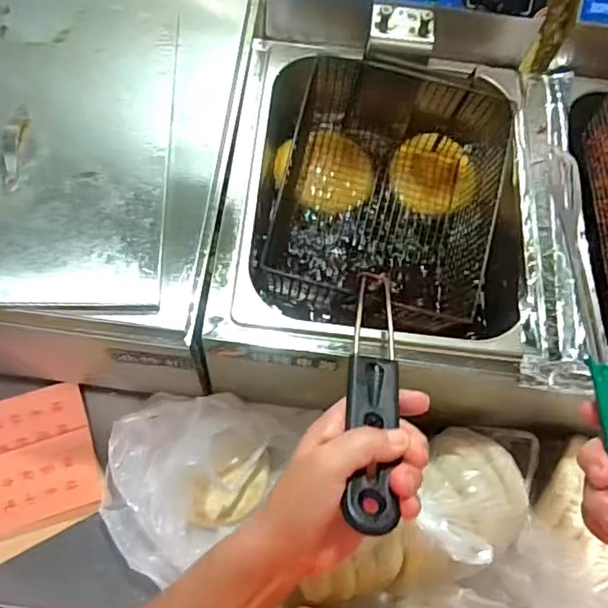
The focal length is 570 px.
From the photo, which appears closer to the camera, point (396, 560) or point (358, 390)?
point (358, 390)

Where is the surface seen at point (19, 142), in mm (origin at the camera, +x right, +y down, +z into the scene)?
(-251, -140, 495)

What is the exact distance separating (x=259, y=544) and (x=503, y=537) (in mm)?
295

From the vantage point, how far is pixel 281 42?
61.7 cm

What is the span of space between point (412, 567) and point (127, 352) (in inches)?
12.43

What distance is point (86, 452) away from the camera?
0.58m

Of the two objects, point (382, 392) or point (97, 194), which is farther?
point (97, 194)

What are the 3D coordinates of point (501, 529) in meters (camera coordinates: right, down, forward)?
(0.179, 0.206, 0.517)

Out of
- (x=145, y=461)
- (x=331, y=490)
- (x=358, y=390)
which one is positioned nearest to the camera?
(x=331, y=490)

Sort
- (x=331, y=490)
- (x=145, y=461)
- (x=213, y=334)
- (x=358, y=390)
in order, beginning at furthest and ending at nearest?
1. (x=145, y=461)
2. (x=213, y=334)
3. (x=358, y=390)
4. (x=331, y=490)

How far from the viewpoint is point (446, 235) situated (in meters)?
0.60

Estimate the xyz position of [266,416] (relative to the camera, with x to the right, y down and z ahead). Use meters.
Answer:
(-0.040, 0.118, 0.585)

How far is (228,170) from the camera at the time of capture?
539mm

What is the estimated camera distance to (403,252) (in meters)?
0.60

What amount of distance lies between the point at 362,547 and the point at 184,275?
0.918ft

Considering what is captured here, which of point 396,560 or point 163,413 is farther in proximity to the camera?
point 163,413

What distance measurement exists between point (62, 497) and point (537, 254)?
1.694 ft

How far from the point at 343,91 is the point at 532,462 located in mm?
406

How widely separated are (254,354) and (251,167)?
0.18 meters

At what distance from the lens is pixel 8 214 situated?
18.60 inches

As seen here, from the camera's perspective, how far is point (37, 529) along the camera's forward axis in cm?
55.3

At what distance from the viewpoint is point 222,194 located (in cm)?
52.7

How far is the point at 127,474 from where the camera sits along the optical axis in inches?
20.91
